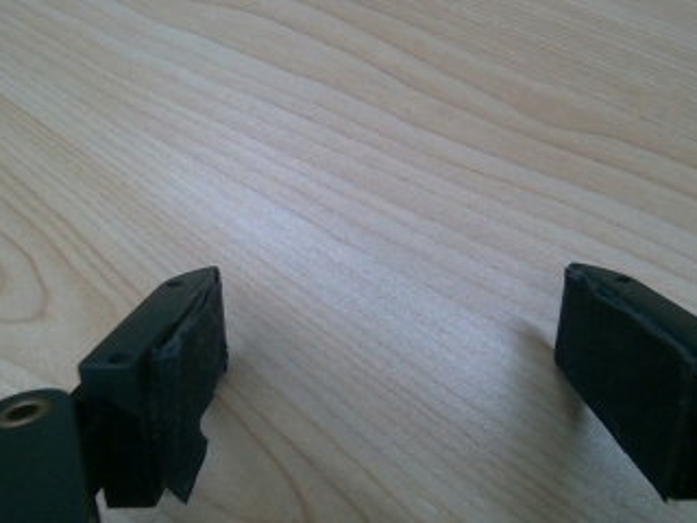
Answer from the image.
**Question:** Quick one: depth of the point at (430, 458)?
**Answer:** About 97 millimetres

**Question:** I wonder if the point at (634, 378) is further away from the camera than the point at (465, 92).
**Answer:** No

**Question:** how far away is the point at (430, 388) from the camera in this shot
**Answer:** About 104 millimetres

**Question:** What distance separates the point at (539, 290) from the camera?
**Answer:** About 115 millimetres

**Question:** Distance of the point at (329, 426) from the lens?
**Answer:** About 100 millimetres

**Question:** What depth does the camera see the point at (628, 251) at?
**Answer:** About 117 millimetres

